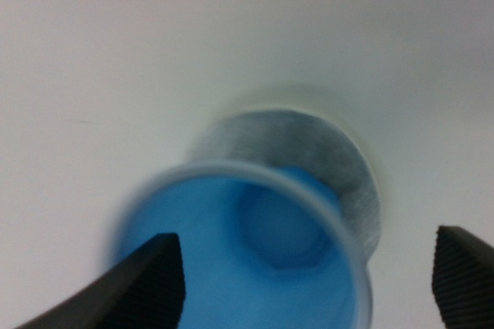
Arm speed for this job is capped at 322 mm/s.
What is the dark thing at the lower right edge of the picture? It is one of your gripper's fingers.
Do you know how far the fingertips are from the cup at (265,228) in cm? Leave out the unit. 5.6
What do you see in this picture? A blurry close-up shows a blue cup-like object with a pale rim in front of a round grey patch on a whitish surface, with dark gripper fingers at the lower edges.
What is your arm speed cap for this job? 322 mm/s
